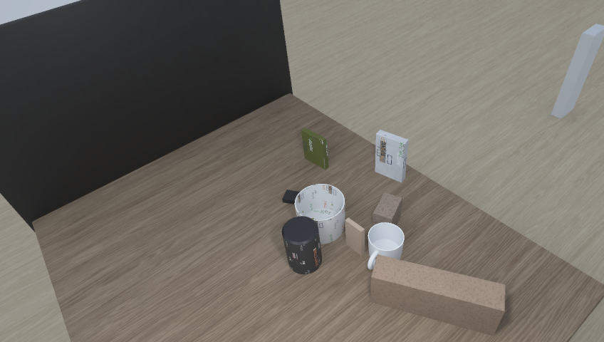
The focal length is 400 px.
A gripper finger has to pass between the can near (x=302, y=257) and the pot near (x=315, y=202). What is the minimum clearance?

9mm.

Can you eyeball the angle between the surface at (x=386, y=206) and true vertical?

90 deg.

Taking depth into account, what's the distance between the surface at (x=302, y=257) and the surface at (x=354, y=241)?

125mm.

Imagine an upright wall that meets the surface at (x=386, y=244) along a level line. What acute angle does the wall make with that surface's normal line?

0 deg.

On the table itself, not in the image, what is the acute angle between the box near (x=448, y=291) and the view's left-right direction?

21 deg.

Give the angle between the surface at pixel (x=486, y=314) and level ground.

90 deg.

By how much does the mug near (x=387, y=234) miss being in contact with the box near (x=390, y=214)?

7mm.

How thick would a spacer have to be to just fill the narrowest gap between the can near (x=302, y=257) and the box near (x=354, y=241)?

62mm.

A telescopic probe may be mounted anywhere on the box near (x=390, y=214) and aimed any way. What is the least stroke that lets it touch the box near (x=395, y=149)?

110mm.

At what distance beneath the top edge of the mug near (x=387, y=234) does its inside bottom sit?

52mm.

